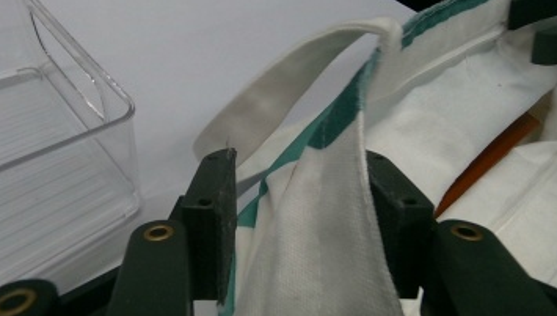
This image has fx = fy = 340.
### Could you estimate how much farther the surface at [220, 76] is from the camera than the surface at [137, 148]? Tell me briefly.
About 6.5 cm further away.

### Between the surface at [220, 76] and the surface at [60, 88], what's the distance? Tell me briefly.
About 12.2 cm, straight-line.

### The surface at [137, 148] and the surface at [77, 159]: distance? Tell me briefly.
Roughly 3.7 cm.

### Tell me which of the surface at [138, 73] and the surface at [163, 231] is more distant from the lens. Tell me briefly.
That would be the surface at [138, 73].

